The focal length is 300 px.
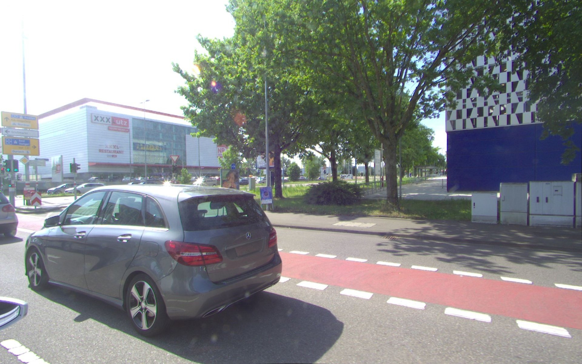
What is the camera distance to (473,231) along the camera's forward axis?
956 centimetres

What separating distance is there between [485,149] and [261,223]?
81.6 ft

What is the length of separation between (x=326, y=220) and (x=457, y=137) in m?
17.3

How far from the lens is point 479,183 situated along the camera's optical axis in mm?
23279

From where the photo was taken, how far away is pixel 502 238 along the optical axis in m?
8.48

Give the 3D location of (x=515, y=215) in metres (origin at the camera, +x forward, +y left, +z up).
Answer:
(10.33, -7.79, -0.92)

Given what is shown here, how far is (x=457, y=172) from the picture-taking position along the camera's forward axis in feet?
78.9

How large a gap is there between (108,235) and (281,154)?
20.8 metres

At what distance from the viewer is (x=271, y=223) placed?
386 centimetres

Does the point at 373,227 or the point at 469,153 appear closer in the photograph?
the point at 373,227

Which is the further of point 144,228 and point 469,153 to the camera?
point 469,153

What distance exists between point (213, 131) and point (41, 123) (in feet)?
40.2

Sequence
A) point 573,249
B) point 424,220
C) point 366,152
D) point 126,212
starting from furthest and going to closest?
1. point 366,152
2. point 424,220
3. point 573,249
4. point 126,212

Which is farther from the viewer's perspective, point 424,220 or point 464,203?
point 464,203

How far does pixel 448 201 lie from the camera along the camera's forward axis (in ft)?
55.6

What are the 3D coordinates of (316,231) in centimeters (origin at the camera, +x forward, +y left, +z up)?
(1057, -87, -151)

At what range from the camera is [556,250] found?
7418mm

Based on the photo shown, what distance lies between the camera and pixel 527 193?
33.3ft

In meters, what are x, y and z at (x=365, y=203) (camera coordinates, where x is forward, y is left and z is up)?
(17.86, -4.45, -0.94)

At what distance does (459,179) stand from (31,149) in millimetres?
32296

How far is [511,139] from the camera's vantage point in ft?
72.6

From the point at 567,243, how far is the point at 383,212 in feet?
20.2

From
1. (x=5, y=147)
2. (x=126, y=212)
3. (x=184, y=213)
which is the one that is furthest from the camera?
(x=5, y=147)
